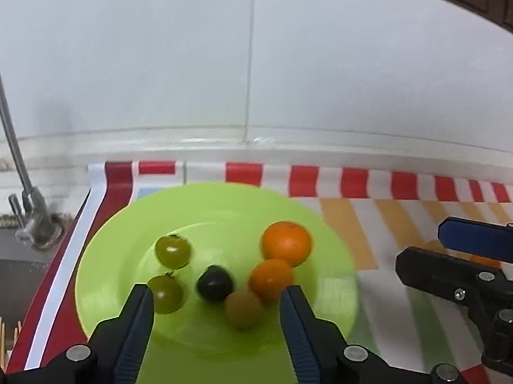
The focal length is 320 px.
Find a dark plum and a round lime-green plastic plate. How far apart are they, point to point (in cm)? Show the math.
Dark plum: at (215, 283), depth ≈ 22.3 cm
Round lime-green plastic plate: at (210, 369), depth ≈ 18.4 cm
Difference in the image plane ≈ 4.8 cm
Depth difference = 22.3 − 18.4 = 3.9 cm
Straight-line distance = √(difference in the image plane² + depth difference²) = √(4.8² + 3.9²) = 6.2 cm
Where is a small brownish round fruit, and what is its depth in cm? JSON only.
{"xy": [244, 309], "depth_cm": 20.7}
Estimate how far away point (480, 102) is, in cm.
31.0
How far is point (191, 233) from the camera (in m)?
0.289
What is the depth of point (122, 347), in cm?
8.3
